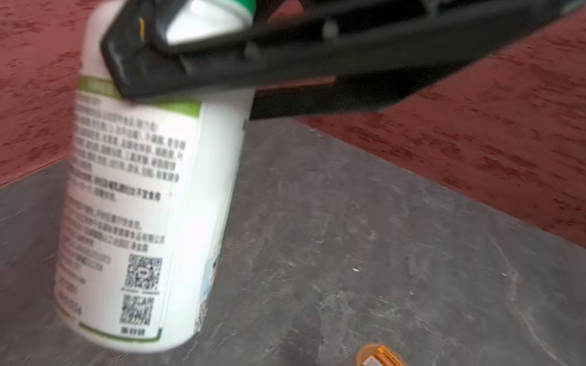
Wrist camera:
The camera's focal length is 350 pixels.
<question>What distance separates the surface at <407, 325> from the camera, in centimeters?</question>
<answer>about 42.1 cm</answer>
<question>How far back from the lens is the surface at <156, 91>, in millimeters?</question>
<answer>about 73 mm</answer>
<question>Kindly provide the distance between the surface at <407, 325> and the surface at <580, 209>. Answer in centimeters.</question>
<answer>about 39.9 cm</answer>
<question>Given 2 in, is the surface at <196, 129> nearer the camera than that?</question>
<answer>no</answer>
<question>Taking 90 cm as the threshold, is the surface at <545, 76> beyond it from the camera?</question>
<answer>no</answer>
